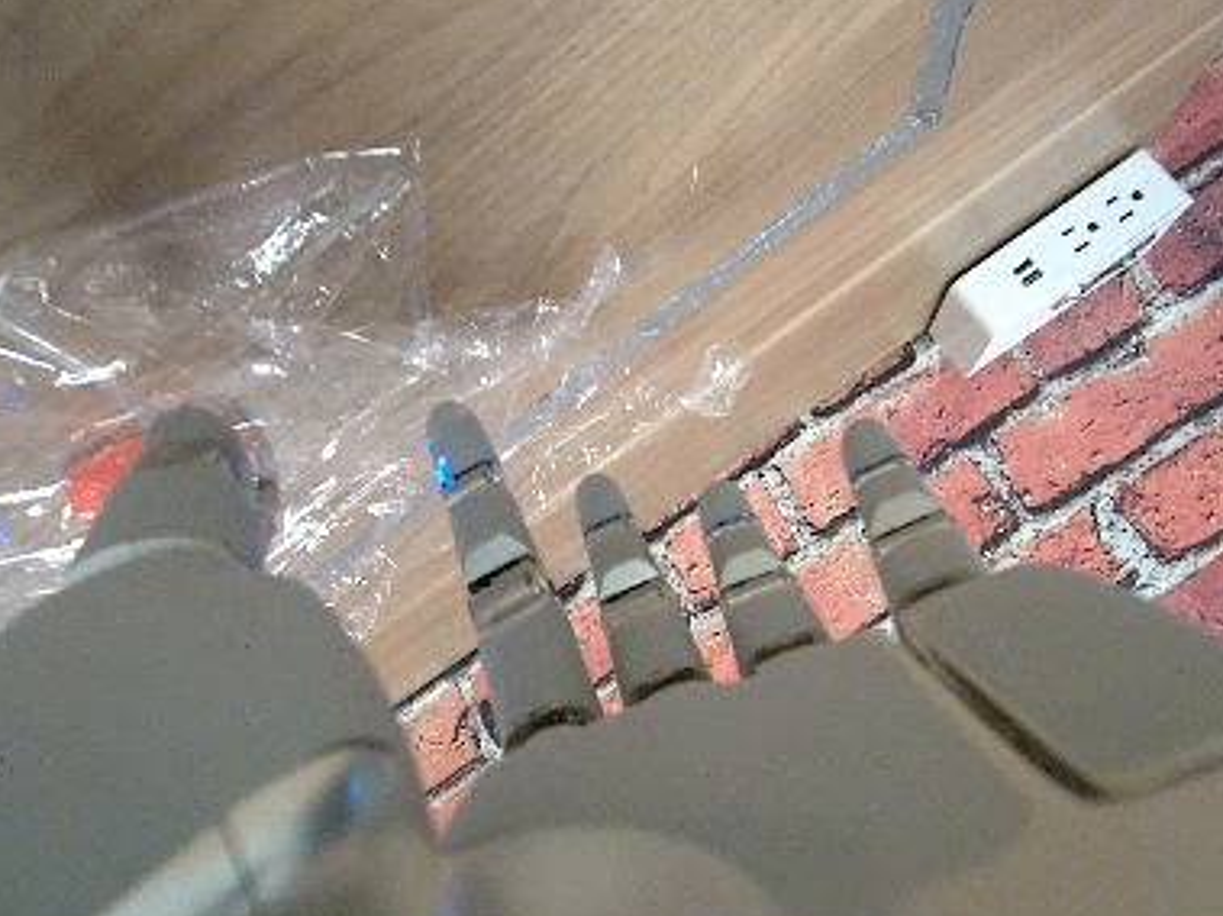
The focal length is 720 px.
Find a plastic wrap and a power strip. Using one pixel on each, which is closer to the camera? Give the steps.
Plastic wrap: at (230, 301), depth ~ 15.6 cm
Power strip: at (1076, 246), depth ~ 44.1 cm
Comparison: 15.6 < 44.1
Answer: plastic wrap
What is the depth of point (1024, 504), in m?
0.51
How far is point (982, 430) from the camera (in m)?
0.52
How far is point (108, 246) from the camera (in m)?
0.14
